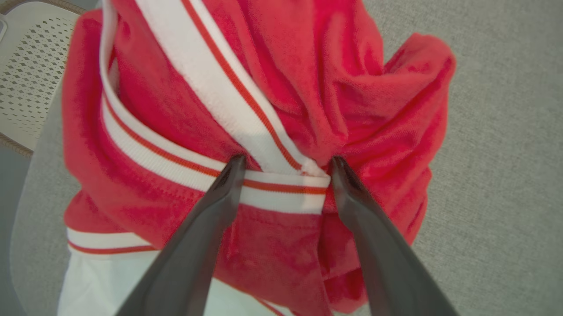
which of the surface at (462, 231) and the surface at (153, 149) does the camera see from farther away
the surface at (462, 231)

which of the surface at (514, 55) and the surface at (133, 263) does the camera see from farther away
the surface at (514, 55)

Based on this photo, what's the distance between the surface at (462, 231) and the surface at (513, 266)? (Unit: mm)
roughly 50 millimetres

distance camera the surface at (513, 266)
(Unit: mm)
roughly 137 millimetres

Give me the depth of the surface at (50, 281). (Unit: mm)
roughly 139 millimetres

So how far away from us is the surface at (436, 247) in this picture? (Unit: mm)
roughly 135 millimetres

